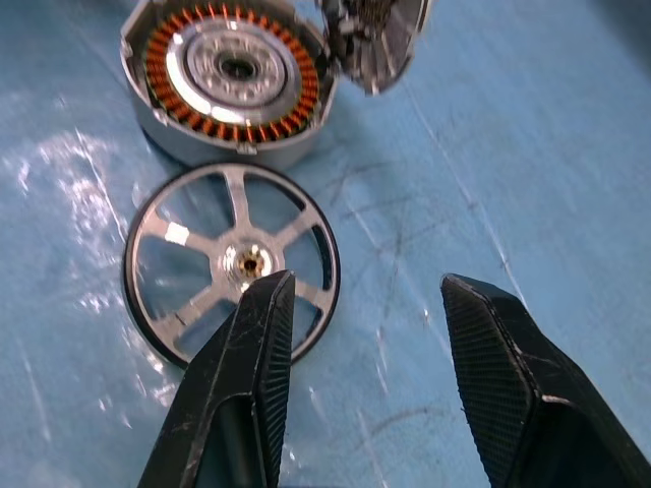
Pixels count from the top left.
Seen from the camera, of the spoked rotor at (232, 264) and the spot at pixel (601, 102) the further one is the spot at pixel (601, 102).
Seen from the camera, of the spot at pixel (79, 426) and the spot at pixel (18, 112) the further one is the spot at pixel (18, 112).
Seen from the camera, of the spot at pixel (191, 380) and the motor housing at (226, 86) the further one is the motor housing at (226, 86).
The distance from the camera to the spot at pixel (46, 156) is 17 cm.
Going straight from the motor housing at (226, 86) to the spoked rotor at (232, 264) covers 8 cm.
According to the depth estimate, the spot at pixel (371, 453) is 17 cm from the camera.
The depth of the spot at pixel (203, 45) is 18 cm.
